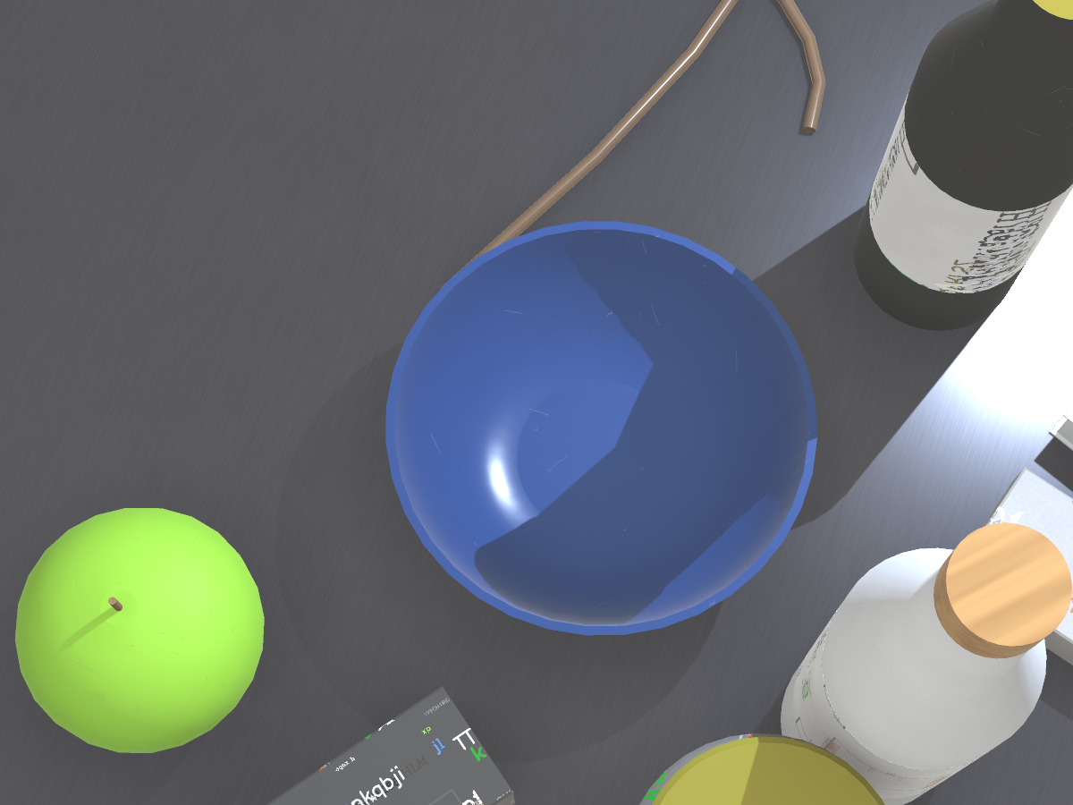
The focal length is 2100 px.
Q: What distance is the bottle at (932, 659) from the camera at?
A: 53.9 centimeters
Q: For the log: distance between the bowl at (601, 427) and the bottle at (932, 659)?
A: 23.1 centimeters
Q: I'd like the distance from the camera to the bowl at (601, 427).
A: 74.8 centimeters
